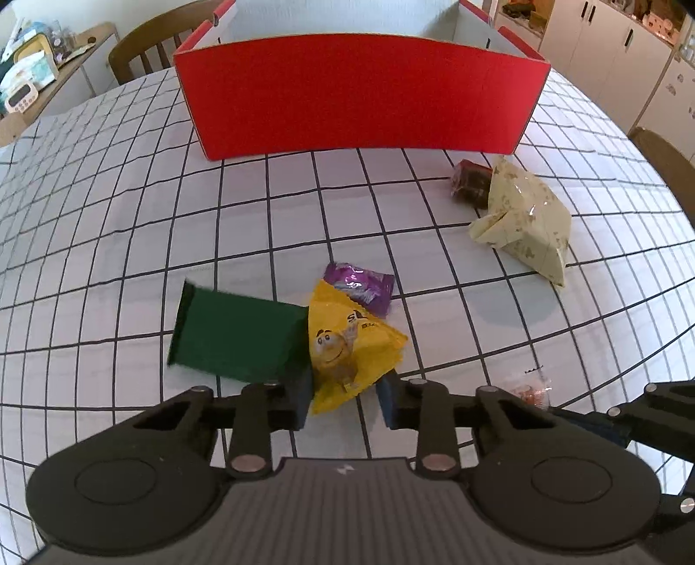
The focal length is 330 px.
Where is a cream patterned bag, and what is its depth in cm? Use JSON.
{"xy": [521, 217], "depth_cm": 17.7}
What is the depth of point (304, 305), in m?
0.191
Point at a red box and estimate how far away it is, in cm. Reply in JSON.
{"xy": [355, 95], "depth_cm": 20.3}
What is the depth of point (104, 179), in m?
0.247
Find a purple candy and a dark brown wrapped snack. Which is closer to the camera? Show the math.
Purple candy: at (361, 282), depth ≈ 18.8 cm
Dark brown wrapped snack: at (468, 182), depth ≈ 21.2 cm
Compare the depths: 18.8 < 21.2
Answer: purple candy
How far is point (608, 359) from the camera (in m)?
0.174
